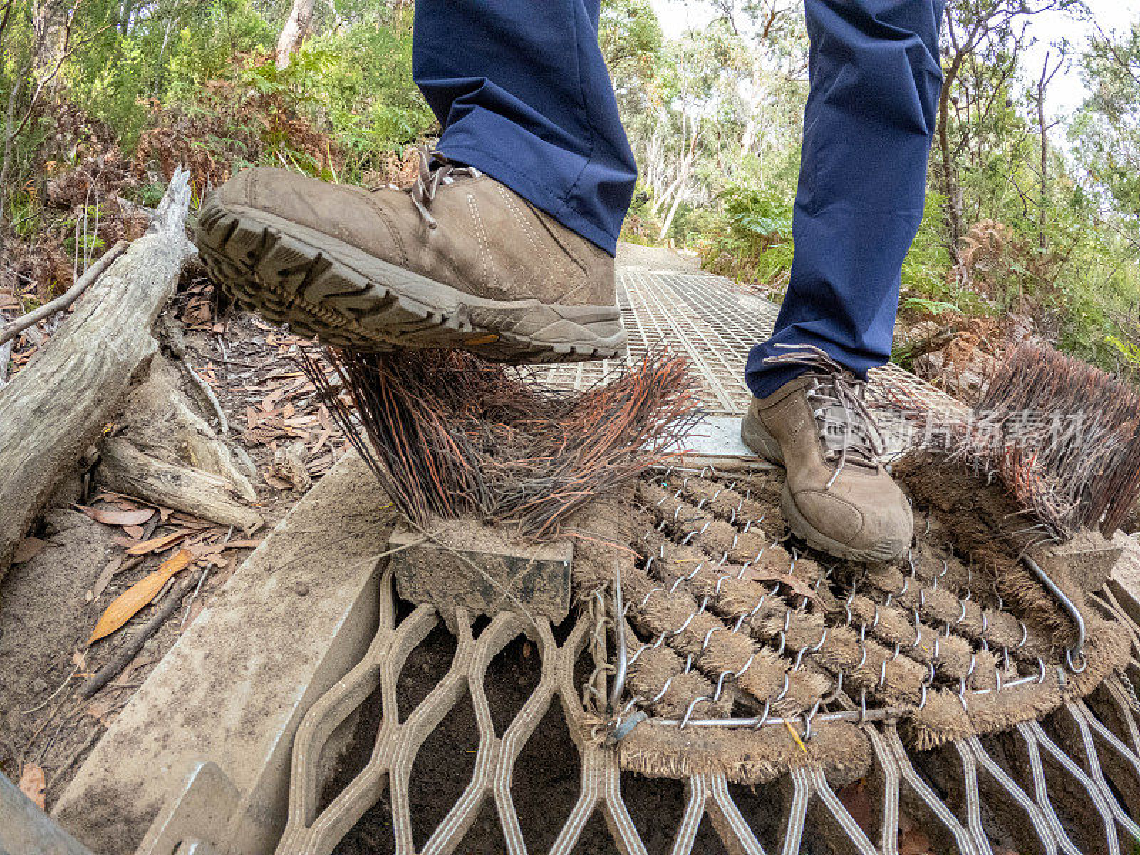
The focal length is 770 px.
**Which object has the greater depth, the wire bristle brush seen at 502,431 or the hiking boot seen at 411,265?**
wire bristle brush

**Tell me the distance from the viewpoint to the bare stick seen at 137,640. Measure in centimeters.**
60.2

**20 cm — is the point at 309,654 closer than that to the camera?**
no

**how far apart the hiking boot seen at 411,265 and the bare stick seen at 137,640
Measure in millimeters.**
374

